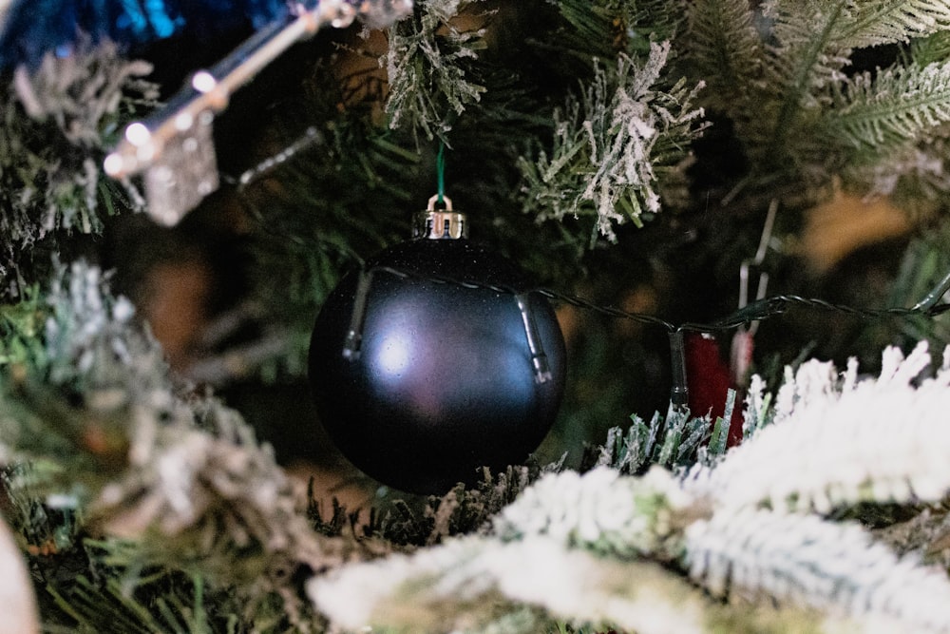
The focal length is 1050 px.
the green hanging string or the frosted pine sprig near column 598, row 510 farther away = green hanging string
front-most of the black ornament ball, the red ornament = black ornament ball
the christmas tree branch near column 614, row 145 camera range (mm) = 257
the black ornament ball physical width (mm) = 61
